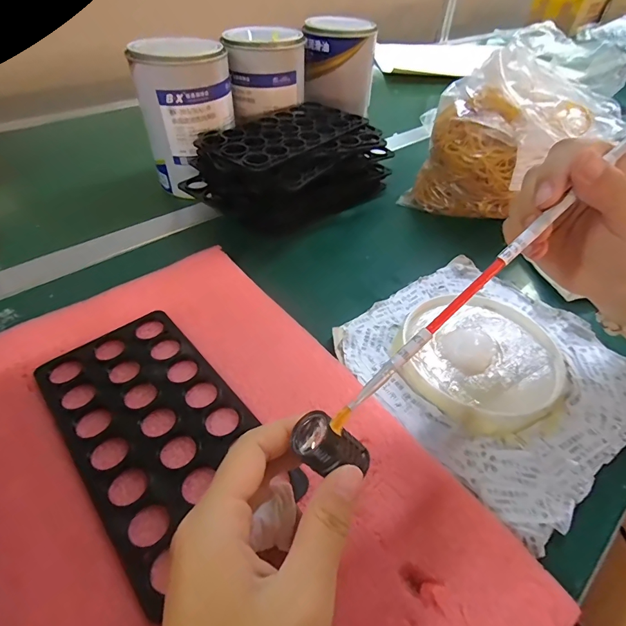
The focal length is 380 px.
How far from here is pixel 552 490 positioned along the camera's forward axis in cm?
23.4

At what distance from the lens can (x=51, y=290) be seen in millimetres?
351

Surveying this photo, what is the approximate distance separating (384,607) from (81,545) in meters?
0.159

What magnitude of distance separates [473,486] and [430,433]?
4.0cm

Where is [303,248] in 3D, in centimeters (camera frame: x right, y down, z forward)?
(-1.0, -7.1, 41.0)

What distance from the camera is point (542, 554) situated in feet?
0.691

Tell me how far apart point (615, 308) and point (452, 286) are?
13.4 centimetres

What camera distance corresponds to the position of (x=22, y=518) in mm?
208

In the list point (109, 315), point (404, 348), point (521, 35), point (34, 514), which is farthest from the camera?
point (521, 35)

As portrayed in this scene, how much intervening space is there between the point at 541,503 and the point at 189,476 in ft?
0.701

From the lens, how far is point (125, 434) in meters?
0.243

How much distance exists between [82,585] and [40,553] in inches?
1.21

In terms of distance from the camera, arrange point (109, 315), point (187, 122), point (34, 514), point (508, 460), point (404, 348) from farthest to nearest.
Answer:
1. point (187, 122)
2. point (109, 315)
3. point (508, 460)
4. point (34, 514)
5. point (404, 348)

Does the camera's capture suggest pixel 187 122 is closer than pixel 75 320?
No

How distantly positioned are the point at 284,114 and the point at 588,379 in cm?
42.4

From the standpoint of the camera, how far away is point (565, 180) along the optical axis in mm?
193

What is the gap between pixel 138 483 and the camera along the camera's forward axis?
223 mm

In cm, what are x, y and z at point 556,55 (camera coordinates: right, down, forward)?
(70.8, -75.0, 109.7)

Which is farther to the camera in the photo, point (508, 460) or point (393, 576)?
point (508, 460)

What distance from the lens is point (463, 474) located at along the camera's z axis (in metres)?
0.241

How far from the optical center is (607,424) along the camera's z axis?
268 mm

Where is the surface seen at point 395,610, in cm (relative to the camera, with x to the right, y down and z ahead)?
(4.1, 14.7, 18.6)

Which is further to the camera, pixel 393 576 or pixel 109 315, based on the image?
pixel 109 315
